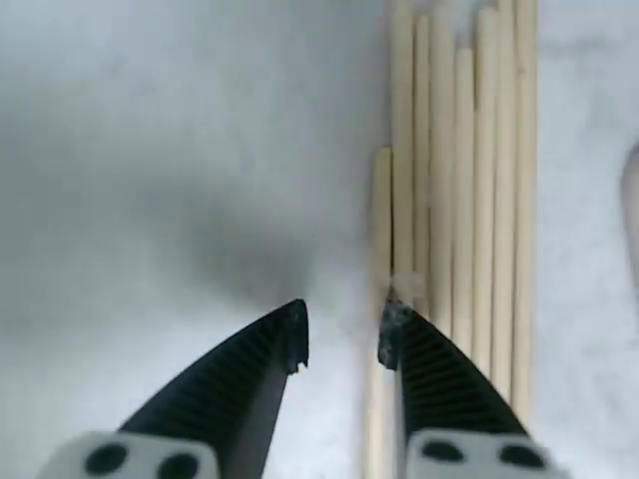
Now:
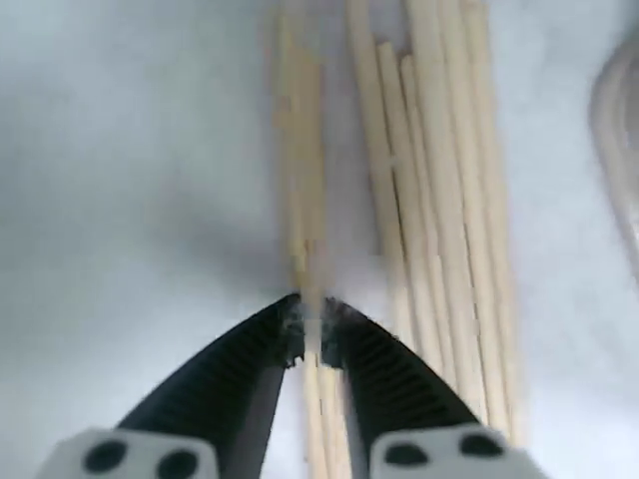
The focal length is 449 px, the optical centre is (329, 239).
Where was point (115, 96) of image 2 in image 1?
[169, 88]
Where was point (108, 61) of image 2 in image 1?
[168, 53]
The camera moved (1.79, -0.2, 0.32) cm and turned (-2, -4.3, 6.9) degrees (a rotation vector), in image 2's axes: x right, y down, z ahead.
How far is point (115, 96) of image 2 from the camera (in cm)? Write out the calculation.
Same point in image 1: (169, 88)
Lens distortion: small
Without the rotation = (169, 88) rotated by (2, 4.3, -6.9) degrees = (187, 93)
Parallax in x = 187 - 115 = 72 px
Pixels from centre = 187 - 329 = -142 px
Depth = (focal length * move right - pixels from centre * move ahead) / parallax = (449 * 1.79 - (-142) * 0.32) / 72 = (803.71 - (-45.44)) / 72 = 849.15 / 72 = 11.8 cm
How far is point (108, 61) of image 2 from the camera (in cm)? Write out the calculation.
Same point in image 1: (168, 53)
Lens distortion: small
Without the rotation = (168, 53) rotated by (2, 4.3, -6.9) degrees = (181, 58)
Parallax in x = 181 - 108 = 73 px
Pixels from centre = 181 - 329 = -148 px
Depth = (focal length * move right - pixels from centre * move ahead) / parallax = (449 * 1.79 - (-148) * 0.32) / 73 = (803.71 - (-47.36)) / 73 = 851.07 / 73 = 11.7 cm
